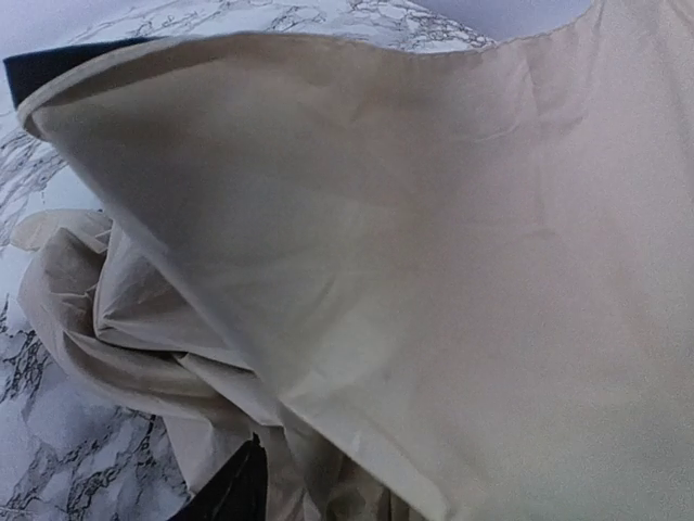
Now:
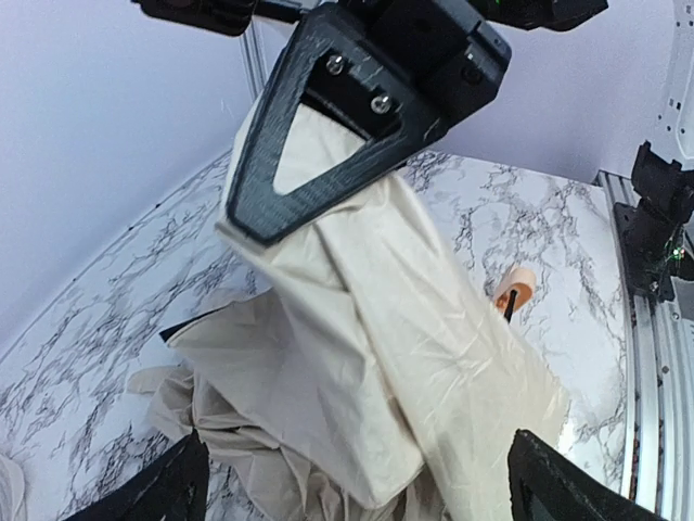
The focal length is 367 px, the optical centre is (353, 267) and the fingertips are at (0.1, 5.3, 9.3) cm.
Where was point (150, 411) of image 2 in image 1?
[23, 286]
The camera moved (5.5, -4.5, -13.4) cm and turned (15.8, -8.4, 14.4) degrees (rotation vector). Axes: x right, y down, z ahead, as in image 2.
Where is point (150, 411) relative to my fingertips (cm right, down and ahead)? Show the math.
Same point in image 1: (23, 286)
Lens distortion: too large to triangulate
Depth by eye: about 27.4 cm
Right of the camera: about -18.1 cm
Down from the camera: about 12.8 cm
Offset = (right, down, depth) - fingertips = (-18.1, 12.8, 27.4) - (0.1, 5.3, 9.3) = (-18.2, 7.5, 18.1) cm
Would the fingertips close on that exact spot? no
